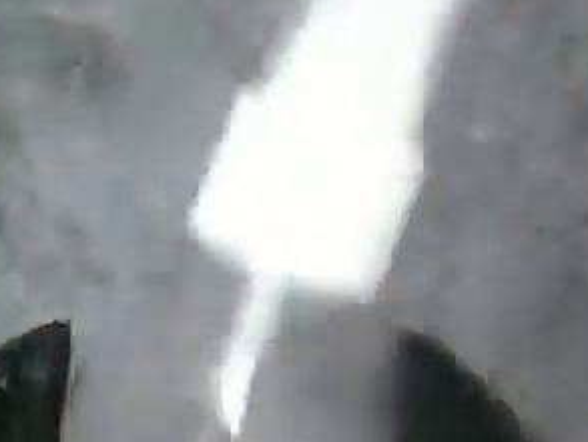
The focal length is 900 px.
(1) Give me the range from the camera to the spot at pixel (384, 230). Give it in millimetres.
Solution: 158
(2) If you measured straight from the spot at pixel (155, 428) to the spot at pixel (476, 139) with a ruler, what would you get? Give it in millimetres.
Solution: 75
(3) how far the spot at pixel (384, 230) from the spot at pixel (416, 254)
Give it in millimetres.
Solution: 7
(4) Estimate depth: the spot at pixel (384, 135). Give it in millimetres.
Solution: 153
